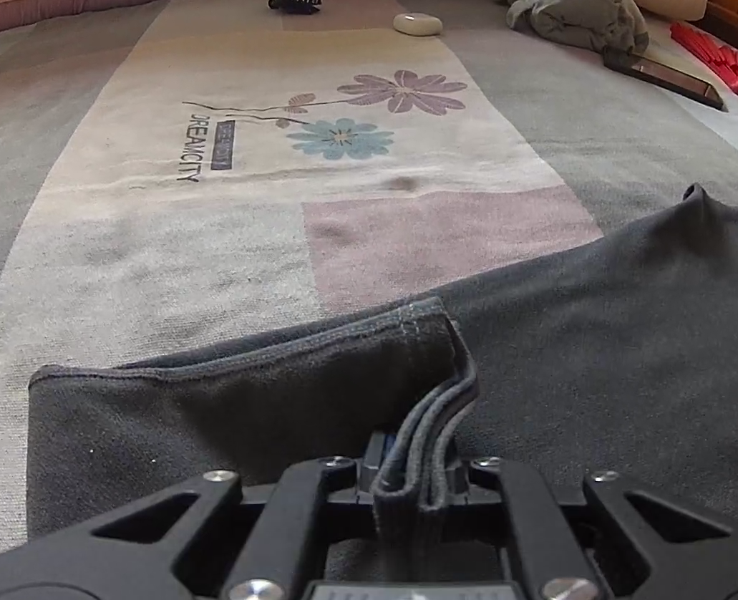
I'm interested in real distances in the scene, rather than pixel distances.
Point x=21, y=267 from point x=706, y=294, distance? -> ~0.370 metres
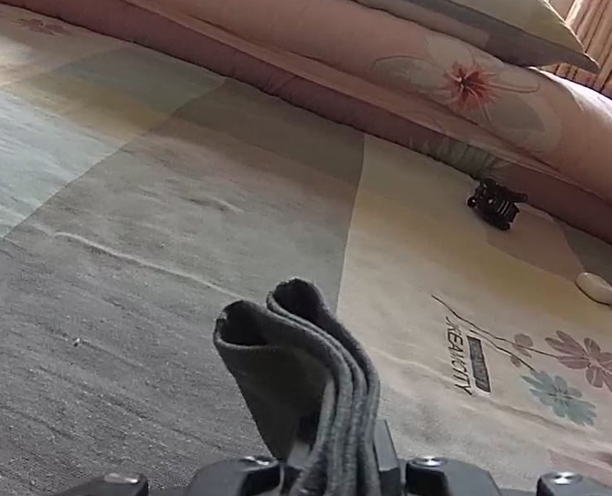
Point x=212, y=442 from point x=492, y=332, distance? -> ~0.317 metres
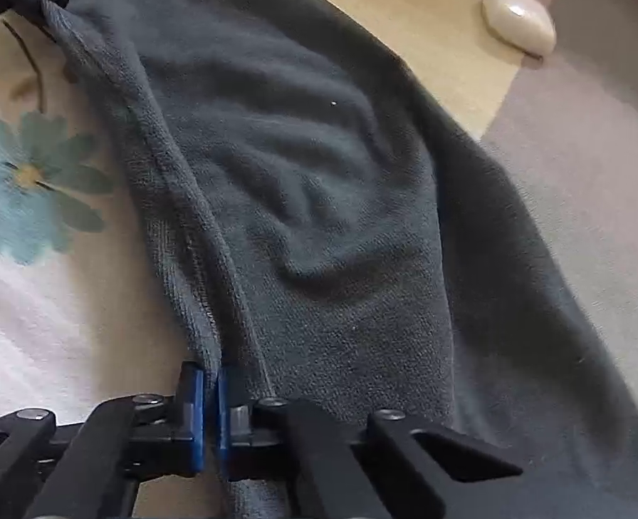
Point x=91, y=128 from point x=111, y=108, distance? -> ~0.013 metres
